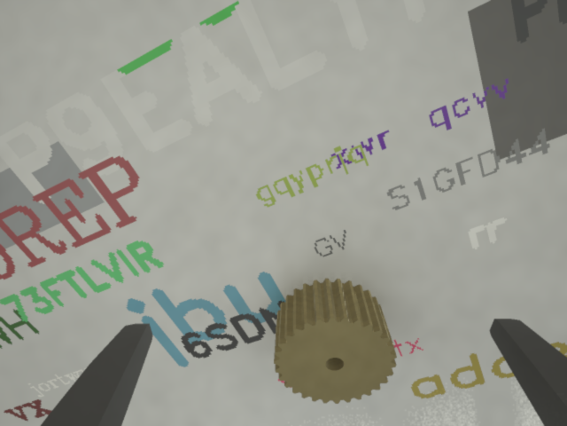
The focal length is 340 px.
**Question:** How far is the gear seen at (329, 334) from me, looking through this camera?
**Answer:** 3.7 in.

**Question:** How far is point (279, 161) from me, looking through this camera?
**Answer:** 3.6 in.

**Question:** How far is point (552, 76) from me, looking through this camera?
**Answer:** 3.1 in.

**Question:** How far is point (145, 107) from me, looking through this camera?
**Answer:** 3.4 in.

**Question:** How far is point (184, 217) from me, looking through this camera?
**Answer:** 3.9 in.

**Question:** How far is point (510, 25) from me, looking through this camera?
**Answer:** 3.0 in.

